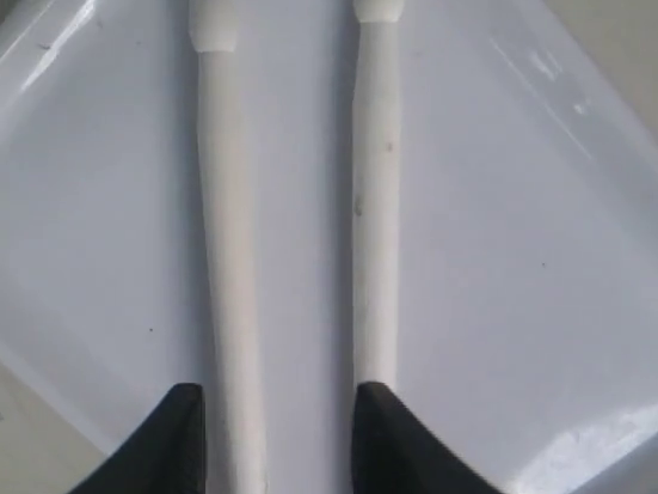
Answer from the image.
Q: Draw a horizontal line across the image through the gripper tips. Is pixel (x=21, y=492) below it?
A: yes
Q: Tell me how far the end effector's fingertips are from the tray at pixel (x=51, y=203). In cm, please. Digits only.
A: 11.8
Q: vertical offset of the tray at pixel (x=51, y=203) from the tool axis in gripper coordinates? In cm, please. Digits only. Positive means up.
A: 2.4
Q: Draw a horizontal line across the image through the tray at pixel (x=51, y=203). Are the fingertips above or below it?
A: below
